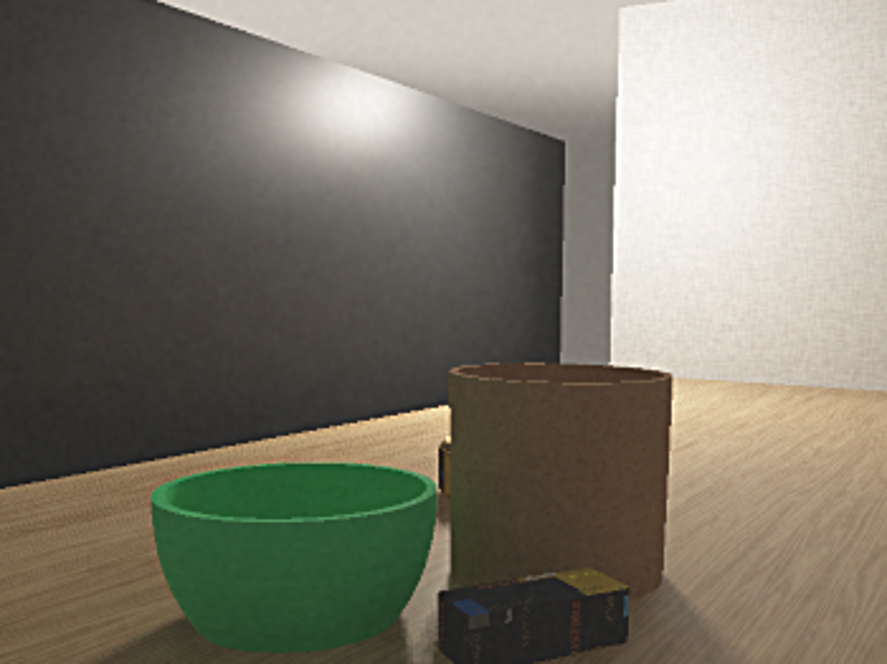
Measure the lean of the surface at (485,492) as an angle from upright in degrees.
1°

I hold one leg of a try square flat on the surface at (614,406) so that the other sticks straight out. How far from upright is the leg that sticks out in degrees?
89°

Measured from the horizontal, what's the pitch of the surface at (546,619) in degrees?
90°

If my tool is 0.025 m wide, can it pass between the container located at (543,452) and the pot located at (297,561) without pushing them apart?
No

